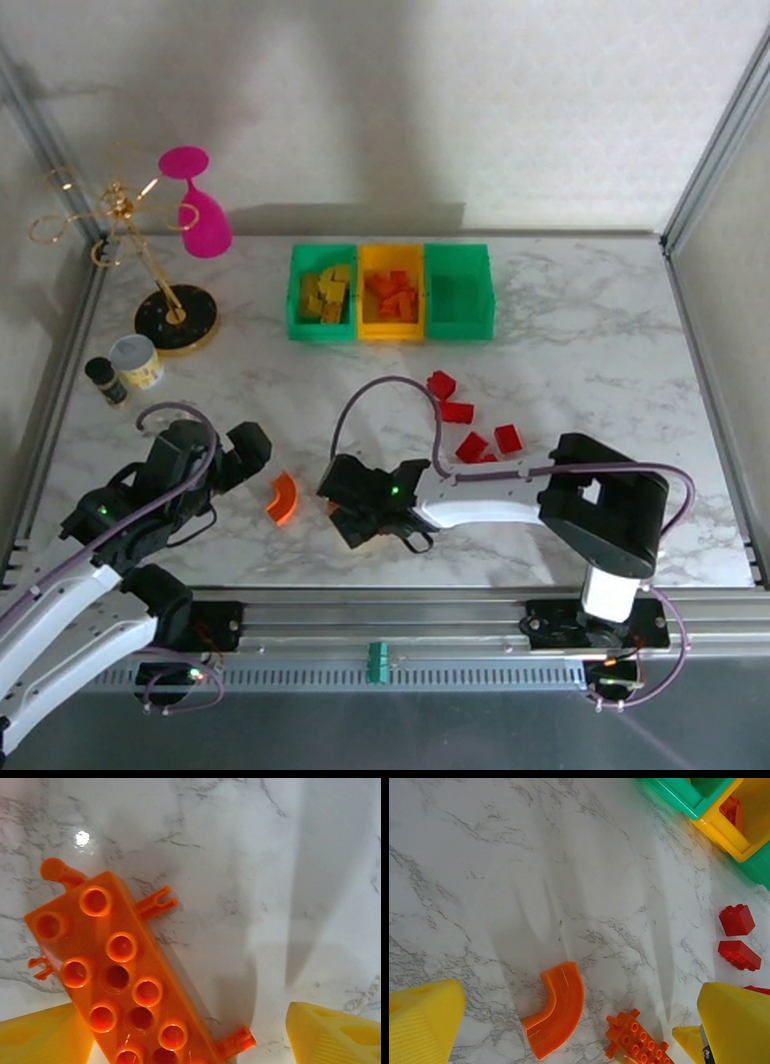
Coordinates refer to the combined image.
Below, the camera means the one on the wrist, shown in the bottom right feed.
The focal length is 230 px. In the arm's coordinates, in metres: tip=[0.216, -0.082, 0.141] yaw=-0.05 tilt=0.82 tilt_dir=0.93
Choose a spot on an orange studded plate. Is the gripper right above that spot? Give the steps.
Orange studded plate: at (639, 1039)
Where the gripper would land: (505, 969)
Offset right in the image ≈ 0.136 m
Offset up in the image ≈ -0.074 m
Image right, in the arm's axes = (cos(yaw), sin(yaw)) = (cos(-0.05), sin(-0.05)) = (0.999, -0.050)
Image up, in the arm's axes = (-sin(yaw), cos(yaw)) = (0.050, 0.999)
Move = offset right × image right + offset up × image up = 0.136 × (0.999, -0.050) + (-0.074) × (0.050, 0.999) = (0.132, -0.081) m
Target = tip + move = (0.216, -0.082) + (0.132, -0.081) = (0.348, -0.163) m
Length of the move = √(0.132² + (-0.081)²) = 0.155 m
Lined up (within 0.02 m)? 0.155 ≥ 0.02, so no
